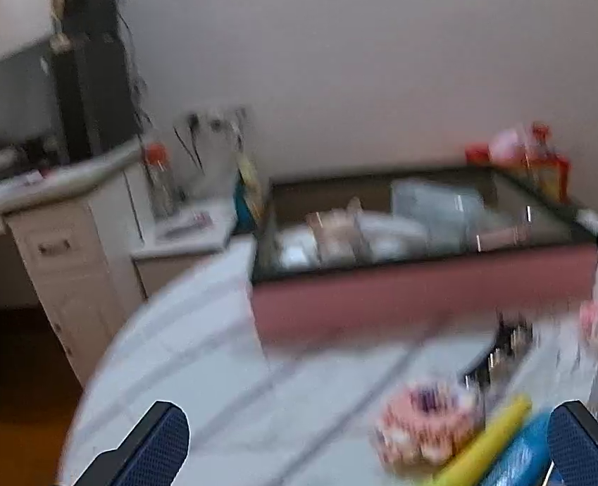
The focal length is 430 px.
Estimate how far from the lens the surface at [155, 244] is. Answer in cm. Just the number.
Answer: 128.6
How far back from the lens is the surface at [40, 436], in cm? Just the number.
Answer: 116.5
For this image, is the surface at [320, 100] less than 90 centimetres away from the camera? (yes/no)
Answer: No
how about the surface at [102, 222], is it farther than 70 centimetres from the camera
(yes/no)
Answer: Yes
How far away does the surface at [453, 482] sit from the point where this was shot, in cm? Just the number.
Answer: 16.2
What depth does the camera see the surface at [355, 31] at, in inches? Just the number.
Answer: 51.8
